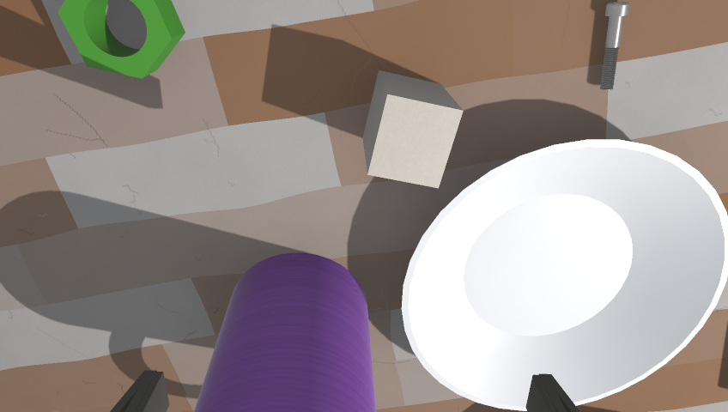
<question>What is the distance between the camera and the mug at <293, 342>? Answer in a sentence.</question>
<answer>The range from the camera to the mug at <293, 342> is 0.174m.</answer>
<question>I wonder if the nut at <112, 51> is further away from the camera than the plate at <567, 273>. Reply YES or NO.</question>
<answer>NO</answer>
<question>What's the depth of pixel <536, 335> in this frame? Answer in a sentence.</question>
<answer>Along the camera's viewing axis, pixel <536, 335> is 0.251m out.</answer>
<question>What distance is the block at <409, 130> from the camera at? Answer in a sentence.</question>
<answer>The block at <409, 130> lies at roughly 0.162m from the camera.</answer>
<question>Could you tell me how far apart the plate at <567, 273> and the nut at <112, 51> really are? Answer in a sentence.</question>
<answer>The distance separating the plate at <567, 273> and the nut at <112, 51> is roughly 0.216m.</answer>
<question>Pick the farther one: pixel <653, 178> or pixel <209, 411>. Answer in a sentence.</question>
<answer>Of pixel <653, 178> and pixel <209, 411>, the one with the larger depth is pixel <653, 178>.</answer>
<question>Hey, which is nearer the camera, pixel <215, 15> or pixel <298, 242>? Answer in a sentence.</question>
<answer>Pixel <215, 15> and pixel <298, 242> differ in depth, and the closer of them is pixel <215, 15>.</answer>
<question>Depth reading at the bolt at <612, 41>? Answer in a sentence.</question>
<answer>The bolt at <612, 41> appears at a camera distance of 0.185m.</answer>
